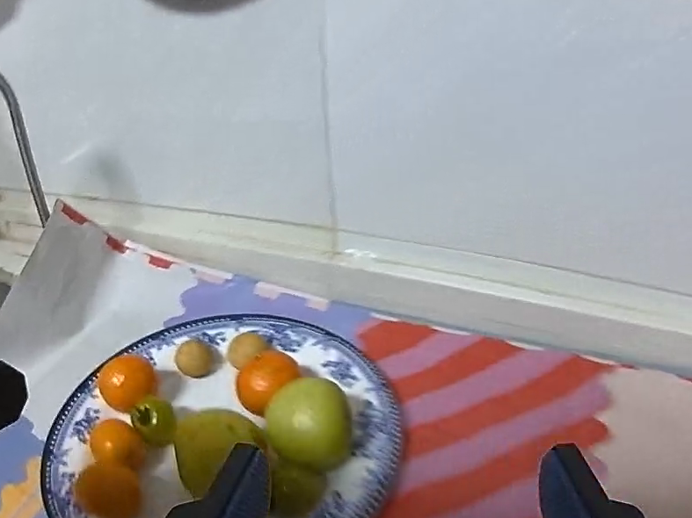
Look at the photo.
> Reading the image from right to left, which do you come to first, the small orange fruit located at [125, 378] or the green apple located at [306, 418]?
The green apple
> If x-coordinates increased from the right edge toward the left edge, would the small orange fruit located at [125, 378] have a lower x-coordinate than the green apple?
No
